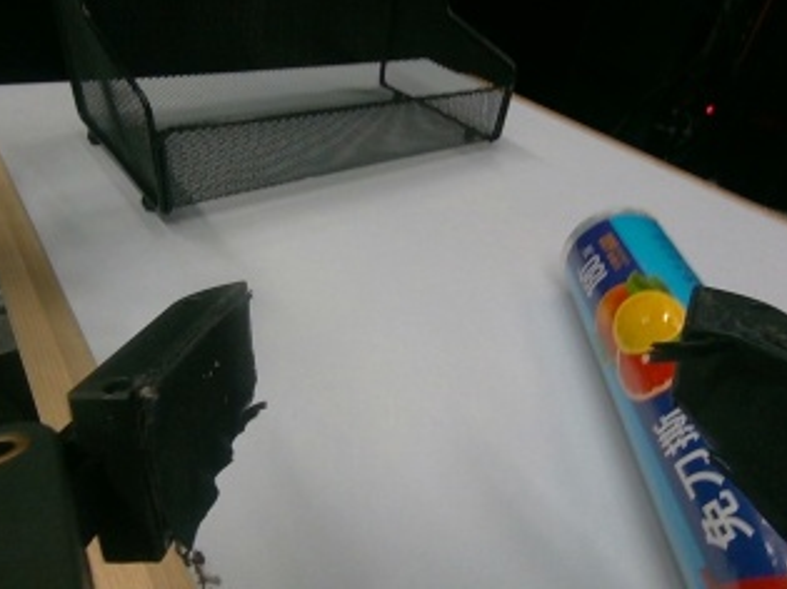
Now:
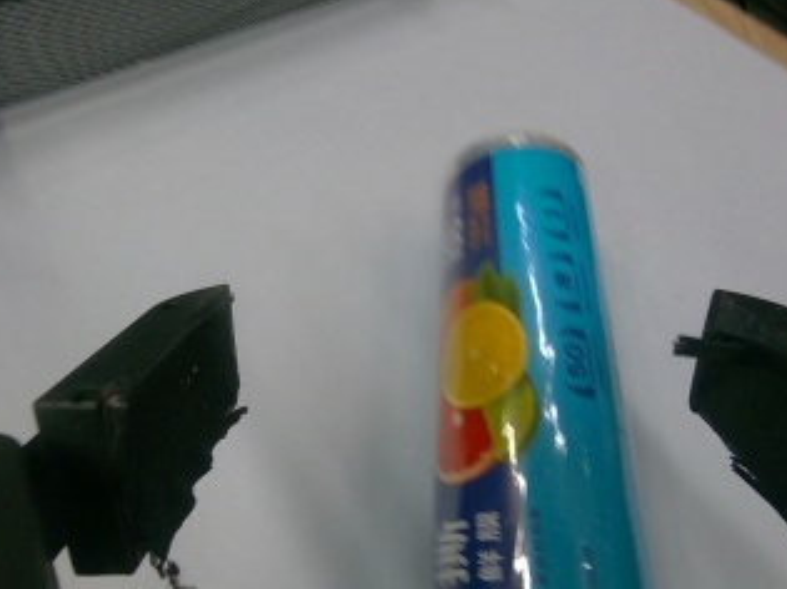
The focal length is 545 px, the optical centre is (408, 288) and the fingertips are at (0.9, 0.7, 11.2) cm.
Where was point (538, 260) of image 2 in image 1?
[668, 268]
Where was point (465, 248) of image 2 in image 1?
[608, 269]
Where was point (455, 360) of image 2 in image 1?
[628, 329]
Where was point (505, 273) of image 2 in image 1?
[649, 275]
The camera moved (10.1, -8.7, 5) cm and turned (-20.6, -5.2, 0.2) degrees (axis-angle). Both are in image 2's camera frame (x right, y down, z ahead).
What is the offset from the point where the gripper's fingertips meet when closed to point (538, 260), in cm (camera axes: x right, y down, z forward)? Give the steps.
Match in image 1: (668, 268)
Lens distortion: small
Corrected for the turn = (668, 268) rotated by (20.6, 5.2, -0.2) degrees = (758, 52)
Disparity in x = 758 - 538 = 220 px
Pixels from centre = 758 - 408 = 350 px
Depth = (focal length × move right - pixels from centre × move ahead) / disparity = (545 × 10.1 - 350 × 5) / 220 = (5504.5 - 1750) / 220 = 3754.5 / 220 = 17.1 cm
Right of the camera = (x - centre x) × depth / focal length = (538 - 408) × 17.1 / 545 = 4.1 cm
Down from the camera = (y - centre y) × depth / focal length = (260 - 288) × 17.1 / 545 = -0.9 cm
Offset = (right, down, depth) - fingertips = (4.1, -0.9, 17.1) - (0.9, 0.7, 11.2) = (3.2, -1.6, 5.9) cm
Between the fingers? no
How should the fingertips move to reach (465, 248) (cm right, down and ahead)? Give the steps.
Match in image 1: (608, 269)
Lens distortion: small
Corrected for the turn = (608, 269) rotated by (20.6, 5.2, -0.2) degrees = (686, 55)
Disparity in x = 686 - 465 = 221 px
Pixels from centre = 686 - 408 = 278 px
Depth = (focal length × move right - pixels from centre × move ahead) / disparity = (545 × 10.1 - 278 × 5) / 221 = (5504.5 - 1390) / 221 = 4114.5 / 221 = 18.6 cm
Right of the camera = (x - centre x) × depth / focal length = (465 - 408) × 18.6 / 545 = 1.9 cm
Down from the camera = (y - centre y) × depth / focal length = (248 - 288) × 18.6 / 545 = -1.4 cm
Offset = (right, down, depth) - fingertips = (1.9, -1.4, 18.6) - (0.9, 0.7, 11.2) = (1.0, -2.1, 7.4) cm
Between the fingers? no
